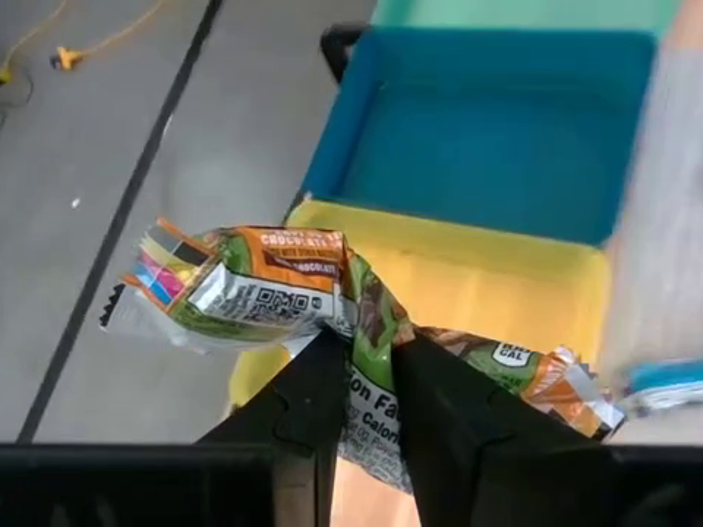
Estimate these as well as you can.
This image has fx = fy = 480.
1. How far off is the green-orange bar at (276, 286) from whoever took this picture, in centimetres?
Roughly 9.9 cm
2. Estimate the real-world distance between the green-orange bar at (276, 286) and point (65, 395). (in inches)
Roughly 77.4 in
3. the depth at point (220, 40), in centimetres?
Roughly 201.9 cm
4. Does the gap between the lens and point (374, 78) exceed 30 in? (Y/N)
N
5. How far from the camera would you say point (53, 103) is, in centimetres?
Roughly 231.2 cm
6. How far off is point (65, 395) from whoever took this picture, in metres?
Roughly 1.687 m
